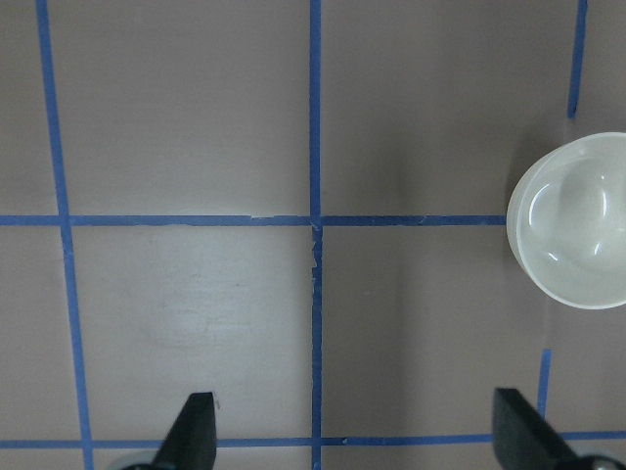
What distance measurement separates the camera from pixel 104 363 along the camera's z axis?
458mm

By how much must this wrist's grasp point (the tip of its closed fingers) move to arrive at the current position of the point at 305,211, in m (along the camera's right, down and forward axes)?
(-0.022, -0.082, 0.277)

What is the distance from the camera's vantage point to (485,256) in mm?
454

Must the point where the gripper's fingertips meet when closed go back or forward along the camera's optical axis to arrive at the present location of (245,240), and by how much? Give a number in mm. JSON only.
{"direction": "forward", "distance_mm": 280}

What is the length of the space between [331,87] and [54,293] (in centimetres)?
33.2

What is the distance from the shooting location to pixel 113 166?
0.423 metres

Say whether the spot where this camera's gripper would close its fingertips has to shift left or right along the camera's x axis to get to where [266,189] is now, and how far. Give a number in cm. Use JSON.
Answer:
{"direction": "left", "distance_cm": 5.9}

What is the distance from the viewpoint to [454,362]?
47.2cm

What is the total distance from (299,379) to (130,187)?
9.97 inches

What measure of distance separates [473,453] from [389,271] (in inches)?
8.96

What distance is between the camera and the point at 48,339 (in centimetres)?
45.1

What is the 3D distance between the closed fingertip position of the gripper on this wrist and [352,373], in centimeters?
32.2

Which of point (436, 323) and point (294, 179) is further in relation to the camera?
point (436, 323)

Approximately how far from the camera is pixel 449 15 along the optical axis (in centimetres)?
41.0

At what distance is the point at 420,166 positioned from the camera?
1.424 ft

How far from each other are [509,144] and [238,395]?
36.8 cm

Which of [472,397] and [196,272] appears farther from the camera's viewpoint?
[472,397]

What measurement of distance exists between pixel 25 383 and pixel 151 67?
0.339m

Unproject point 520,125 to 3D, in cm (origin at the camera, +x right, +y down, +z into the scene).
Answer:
(19.5, -10.6, 43.1)

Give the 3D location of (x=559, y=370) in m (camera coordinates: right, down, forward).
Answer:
(0.258, 0.141, 0.479)

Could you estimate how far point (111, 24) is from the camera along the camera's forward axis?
1.312ft

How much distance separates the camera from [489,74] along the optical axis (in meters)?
0.421

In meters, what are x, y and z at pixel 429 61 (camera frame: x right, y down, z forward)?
(0.105, -0.161, 0.416)

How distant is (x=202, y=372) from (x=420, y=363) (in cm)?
22.4
